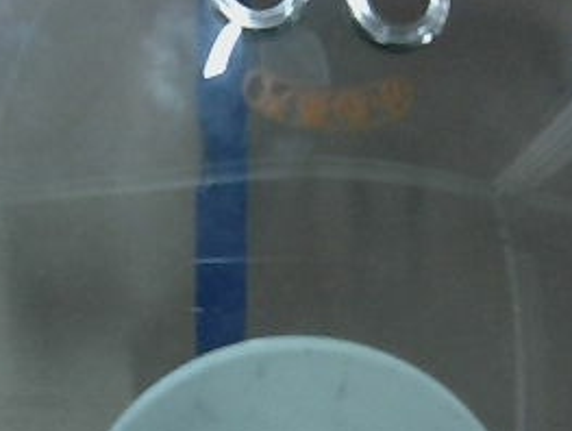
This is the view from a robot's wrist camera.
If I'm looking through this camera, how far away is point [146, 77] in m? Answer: Around 0.183 m.
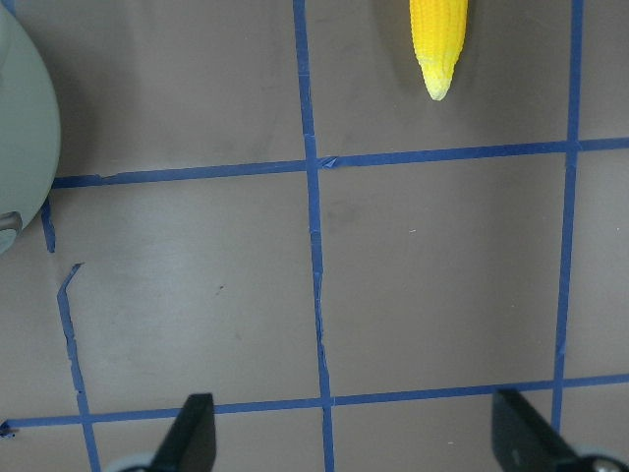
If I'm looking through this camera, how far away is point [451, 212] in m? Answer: Around 0.422 m.
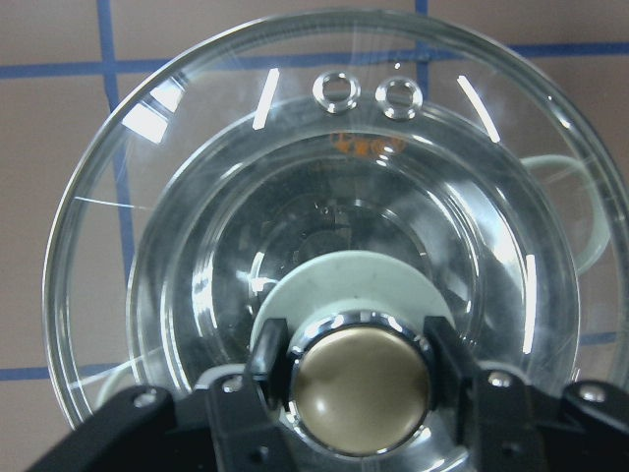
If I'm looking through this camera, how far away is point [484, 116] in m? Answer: Around 0.188 m.
